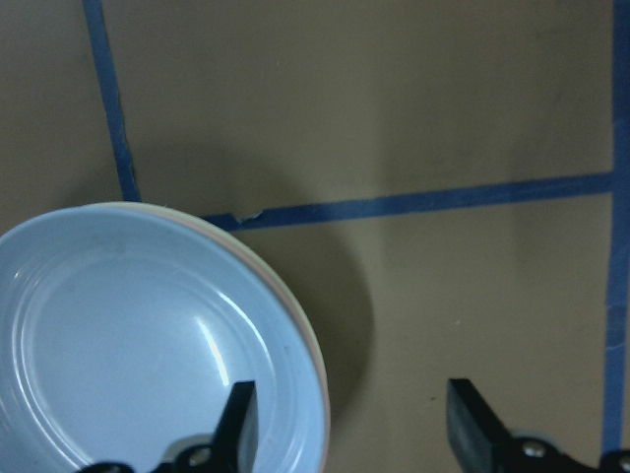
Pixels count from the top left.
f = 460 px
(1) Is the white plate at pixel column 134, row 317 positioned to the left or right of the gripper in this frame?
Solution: left
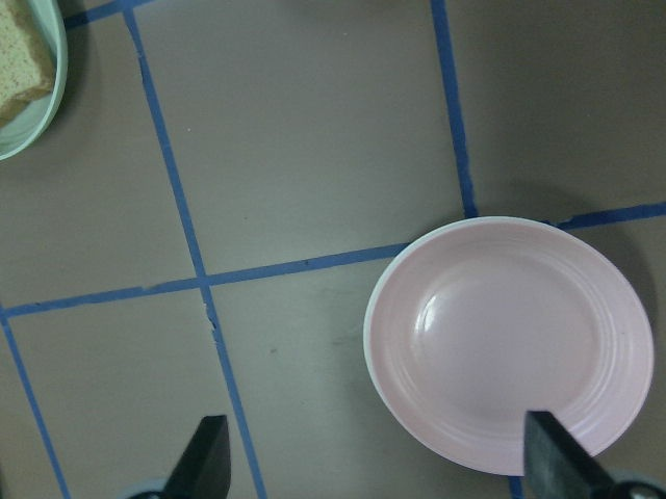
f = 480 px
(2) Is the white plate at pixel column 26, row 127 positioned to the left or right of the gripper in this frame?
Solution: left
